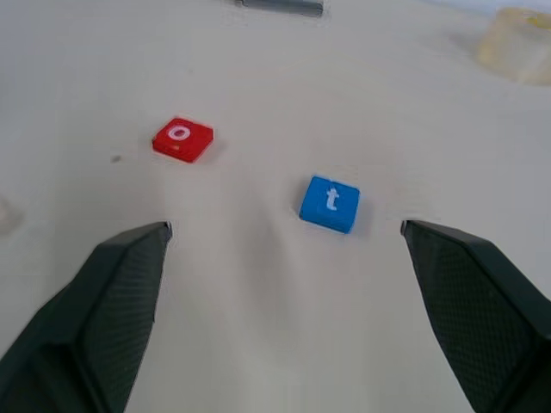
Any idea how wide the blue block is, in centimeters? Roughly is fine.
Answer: 3 cm
